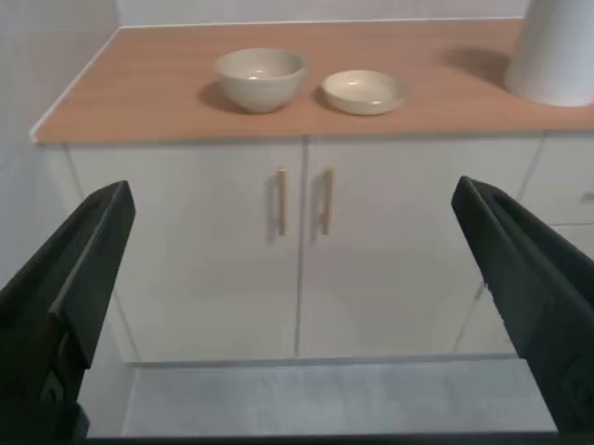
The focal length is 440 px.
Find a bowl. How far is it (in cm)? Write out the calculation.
Position in the image: (262, 87)
Edges: (220, 80), (301, 80)
Apparent span = 301 - 220 = 81 px
Real span ≈ 11.7 cm
Distance from the camera = focal length * real span / apparent span = 440 * 11.7 / 81 = 63.6 cm
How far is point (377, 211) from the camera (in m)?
0.774
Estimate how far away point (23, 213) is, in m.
0.640
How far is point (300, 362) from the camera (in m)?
1.159
